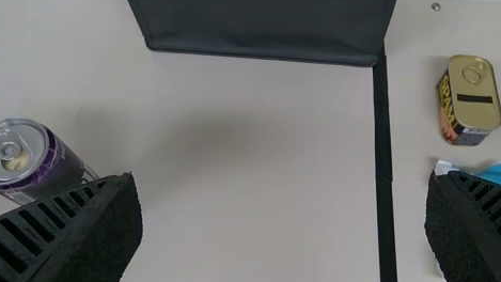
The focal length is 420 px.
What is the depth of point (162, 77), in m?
0.508
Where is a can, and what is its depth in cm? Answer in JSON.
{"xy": [34, 161], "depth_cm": 29.8}
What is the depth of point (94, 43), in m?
0.522
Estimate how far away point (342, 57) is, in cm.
52.6
